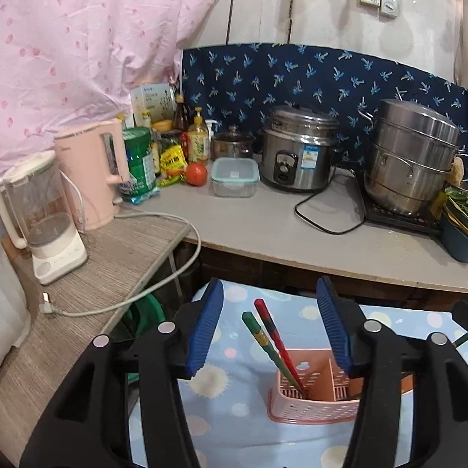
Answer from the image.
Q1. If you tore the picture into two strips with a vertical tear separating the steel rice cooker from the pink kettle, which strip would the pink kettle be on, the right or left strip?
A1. left

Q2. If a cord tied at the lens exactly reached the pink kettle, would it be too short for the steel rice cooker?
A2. yes

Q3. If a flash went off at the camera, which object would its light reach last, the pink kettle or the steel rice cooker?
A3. the steel rice cooker

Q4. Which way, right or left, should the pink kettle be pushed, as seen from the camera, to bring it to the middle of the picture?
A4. right

